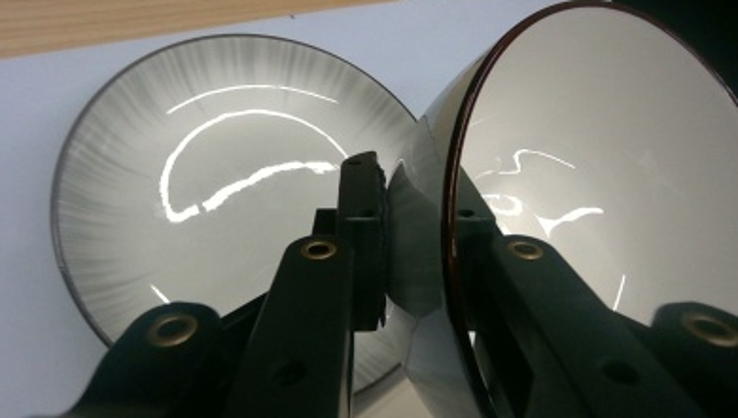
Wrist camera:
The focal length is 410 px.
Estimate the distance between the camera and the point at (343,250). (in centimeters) 7.3
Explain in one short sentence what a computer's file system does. It organizes how files are stored and found on a drive.
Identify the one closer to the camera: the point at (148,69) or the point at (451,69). point at (148,69)
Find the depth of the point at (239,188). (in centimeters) 21.2
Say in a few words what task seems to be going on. Moving a bowl with a gripper
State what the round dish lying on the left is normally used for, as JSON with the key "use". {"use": "serving food"}
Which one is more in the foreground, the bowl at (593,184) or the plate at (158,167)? bowl
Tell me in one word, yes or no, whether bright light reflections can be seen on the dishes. Yes
